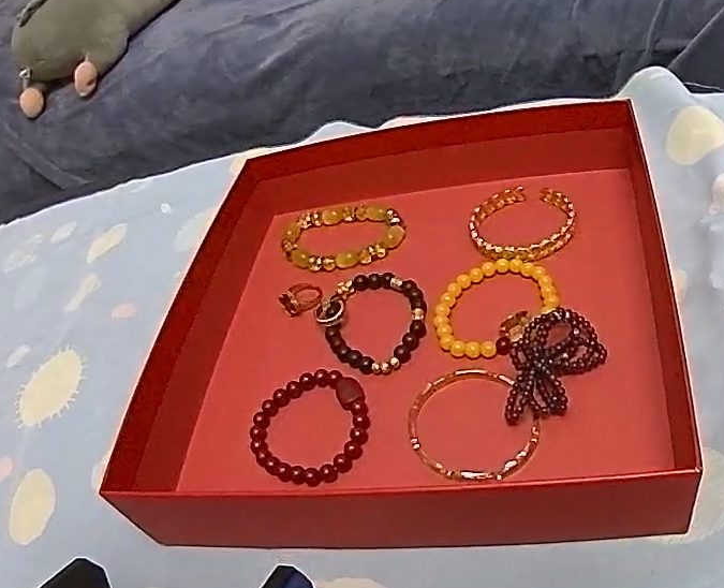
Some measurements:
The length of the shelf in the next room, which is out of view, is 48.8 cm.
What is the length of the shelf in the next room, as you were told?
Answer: The shelf in the next room is 48.8 cm long.
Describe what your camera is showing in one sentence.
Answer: An open red box holding several bracelets and other small pieces of jewelry sits on a light blue patterned cloth, with dark blue-grey fabric and part of a plush toy behind it.
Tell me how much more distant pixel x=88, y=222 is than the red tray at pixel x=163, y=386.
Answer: 24.5 centimetres.
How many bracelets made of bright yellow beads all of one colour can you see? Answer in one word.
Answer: One
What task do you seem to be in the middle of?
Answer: I seem to be sorting or picking up jewelry in an open box.
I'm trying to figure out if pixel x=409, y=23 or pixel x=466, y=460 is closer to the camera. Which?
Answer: Pixel x=466, y=460.
